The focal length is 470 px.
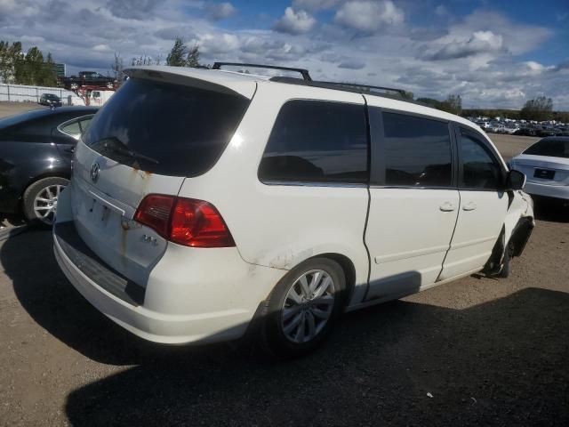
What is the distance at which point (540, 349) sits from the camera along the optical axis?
381cm

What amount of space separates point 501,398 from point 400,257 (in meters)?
1.14

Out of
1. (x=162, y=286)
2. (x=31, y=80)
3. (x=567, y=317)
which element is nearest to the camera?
(x=162, y=286)

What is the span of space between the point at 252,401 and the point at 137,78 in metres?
2.26

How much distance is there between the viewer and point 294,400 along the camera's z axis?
2820mm

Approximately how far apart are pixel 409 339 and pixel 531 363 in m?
0.90

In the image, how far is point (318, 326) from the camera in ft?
10.7

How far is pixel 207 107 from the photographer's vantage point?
9.04 ft

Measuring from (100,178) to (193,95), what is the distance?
2.60ft

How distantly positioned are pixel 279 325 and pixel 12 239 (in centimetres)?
368

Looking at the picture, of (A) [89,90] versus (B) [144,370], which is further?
(A) [89,90]

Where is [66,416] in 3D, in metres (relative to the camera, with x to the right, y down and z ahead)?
(-1.16, 1.08, 2.53)

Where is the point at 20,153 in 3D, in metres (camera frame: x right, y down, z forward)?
(-2.93, -0.66, 5.25)

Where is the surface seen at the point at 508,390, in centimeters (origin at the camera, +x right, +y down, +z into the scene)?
(150, 118, 318)

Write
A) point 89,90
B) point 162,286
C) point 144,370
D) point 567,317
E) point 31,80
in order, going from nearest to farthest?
point 162,286 → point 144,370 → point 567,317 → point 89,90 → point 31,80

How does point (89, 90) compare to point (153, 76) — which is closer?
point (153, 76)

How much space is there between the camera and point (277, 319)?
293cm

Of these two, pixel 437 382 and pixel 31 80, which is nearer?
pixel 437 382

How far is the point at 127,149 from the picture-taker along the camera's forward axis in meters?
2.91

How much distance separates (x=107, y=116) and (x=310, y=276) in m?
1.80

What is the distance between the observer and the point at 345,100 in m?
3.20

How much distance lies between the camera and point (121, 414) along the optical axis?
2566 mm

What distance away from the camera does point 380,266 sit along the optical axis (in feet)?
11.3
